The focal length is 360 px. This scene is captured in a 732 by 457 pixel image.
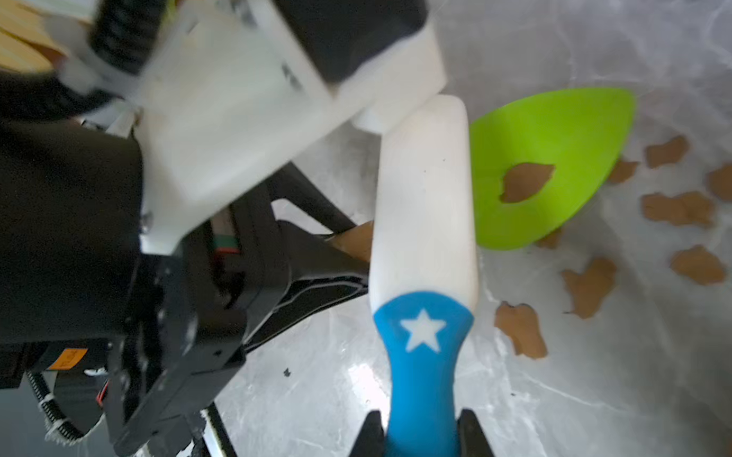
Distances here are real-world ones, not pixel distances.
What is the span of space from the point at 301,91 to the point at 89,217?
5.9 cm

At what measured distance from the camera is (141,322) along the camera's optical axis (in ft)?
0.359

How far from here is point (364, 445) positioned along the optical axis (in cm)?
8.0

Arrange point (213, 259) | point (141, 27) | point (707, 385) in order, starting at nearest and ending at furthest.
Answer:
point (141, 27) < point (213, 259) < point (707, 385)

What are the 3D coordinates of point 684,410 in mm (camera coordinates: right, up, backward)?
(161, -86, -159)

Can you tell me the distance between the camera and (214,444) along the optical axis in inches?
11.40

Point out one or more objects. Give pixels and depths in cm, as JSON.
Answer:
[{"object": "brush", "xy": [422, 204], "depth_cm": 11.8}]

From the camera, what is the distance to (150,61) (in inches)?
3.24

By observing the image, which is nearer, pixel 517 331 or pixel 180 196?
pixel 180 196

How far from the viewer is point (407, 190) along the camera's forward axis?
0.400 feet

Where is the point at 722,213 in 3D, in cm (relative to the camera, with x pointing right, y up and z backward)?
(19.7, 0.8, -17.1)

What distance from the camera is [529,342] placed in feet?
0.661

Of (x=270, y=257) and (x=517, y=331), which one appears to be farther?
(x=517, y=331)

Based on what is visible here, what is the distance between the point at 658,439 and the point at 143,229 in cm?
23.5

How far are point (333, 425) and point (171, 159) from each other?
0.209 m

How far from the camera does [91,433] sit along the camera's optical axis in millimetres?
349

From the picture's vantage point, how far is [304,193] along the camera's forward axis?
16.1 cm

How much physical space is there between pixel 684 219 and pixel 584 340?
0.086 m
